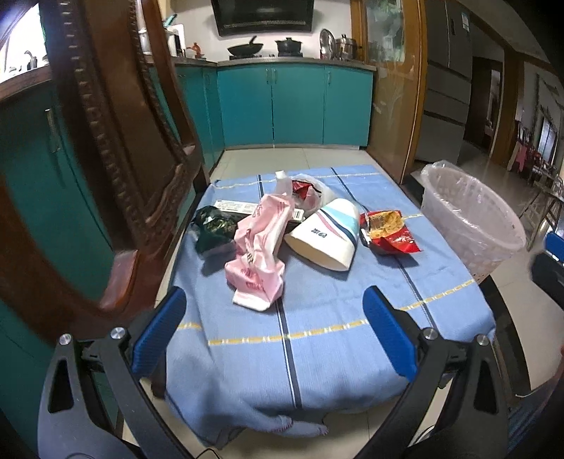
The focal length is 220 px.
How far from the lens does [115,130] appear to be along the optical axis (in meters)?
0.14

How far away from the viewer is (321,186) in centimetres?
31.4

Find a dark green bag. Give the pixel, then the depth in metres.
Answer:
[213,230], 0.261 metres

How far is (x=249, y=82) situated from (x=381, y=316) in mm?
1781

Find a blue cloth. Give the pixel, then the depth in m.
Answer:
(317, 318), 0.210 m

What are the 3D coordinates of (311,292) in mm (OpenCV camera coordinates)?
(43, 73, 235)

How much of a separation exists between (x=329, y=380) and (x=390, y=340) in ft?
0.40

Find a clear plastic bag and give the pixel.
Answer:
(307,192)

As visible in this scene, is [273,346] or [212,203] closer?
[273,346]

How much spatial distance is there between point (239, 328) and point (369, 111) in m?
1.92

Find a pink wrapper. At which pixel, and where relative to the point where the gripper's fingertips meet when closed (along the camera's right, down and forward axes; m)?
[261,251], offset (-0.012, -0.011, 0.088)

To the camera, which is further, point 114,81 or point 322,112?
point 322,112

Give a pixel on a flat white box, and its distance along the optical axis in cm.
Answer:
(233, 207), 31.2 cm

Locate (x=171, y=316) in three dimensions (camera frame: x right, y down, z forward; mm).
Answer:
(-48, 42, 89)

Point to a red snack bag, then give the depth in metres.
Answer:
[388, 231], 0.266 metres

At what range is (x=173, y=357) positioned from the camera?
0.503ft

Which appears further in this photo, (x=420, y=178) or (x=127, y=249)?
(x=420, y=178)

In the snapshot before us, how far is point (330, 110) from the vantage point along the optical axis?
155.2cm

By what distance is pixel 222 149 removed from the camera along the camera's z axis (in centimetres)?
168.0

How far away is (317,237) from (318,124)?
1669 millimetres

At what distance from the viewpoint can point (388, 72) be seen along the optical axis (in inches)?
44.82

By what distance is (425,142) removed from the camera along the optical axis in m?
1.48

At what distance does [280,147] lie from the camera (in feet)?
5.86
